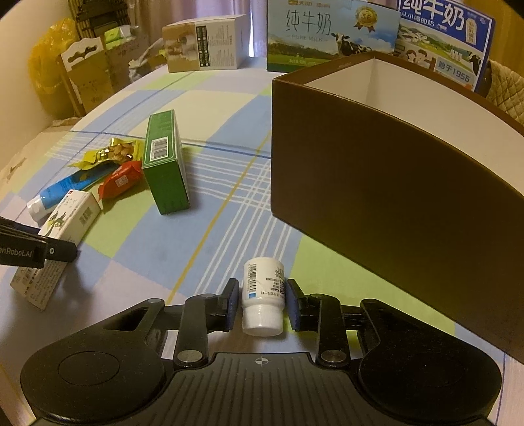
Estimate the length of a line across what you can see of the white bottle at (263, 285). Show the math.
Physical size ~ 4.6 cm
Opposite edges: (263, 257), (263, 337)
Apparent size = 337 - 257 = 80 px
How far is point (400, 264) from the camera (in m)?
0.151
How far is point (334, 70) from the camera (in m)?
0.174
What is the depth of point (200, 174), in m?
0.251
